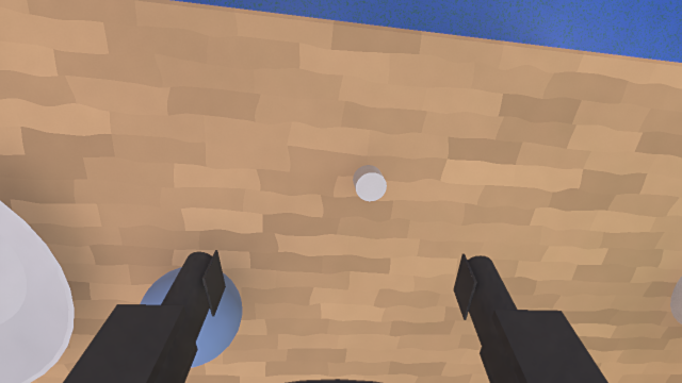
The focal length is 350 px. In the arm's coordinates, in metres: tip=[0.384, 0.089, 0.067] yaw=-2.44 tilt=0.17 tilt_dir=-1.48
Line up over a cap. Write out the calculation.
Cap: pixel (369, 183)
Going straight down, the gripper lands at: (329, 199)
Offset right in the image ≈ 0.022 m
Offset up in the image ≈ 0.015 m
Image right, in the arm's axes = (cos(yaw), sin(yaw)) = (cos(-2.44), sin(-2.44)) = (-0.764, -0.645)
Image up, in the arm's axes = (-sin(yaw), cos(yaw)) = (0.645, -0.764)
Move = offset right * image right + offset up * image up = 0.022 * (-0.764, -0.645) + 0.015 * (0.645, -0.764) = (-0.007, -0.026) m
Goal = tip + move = (0.384, 0.089) + (-0.007, -0.026) = (0.377, 0.063) m
Distance to move = sqrt((-0.007)^2 + (-0.026)^2) = 0.027 m
Lined up to begin with (within 0.02 m)? 0.027 >= 0.02, so no
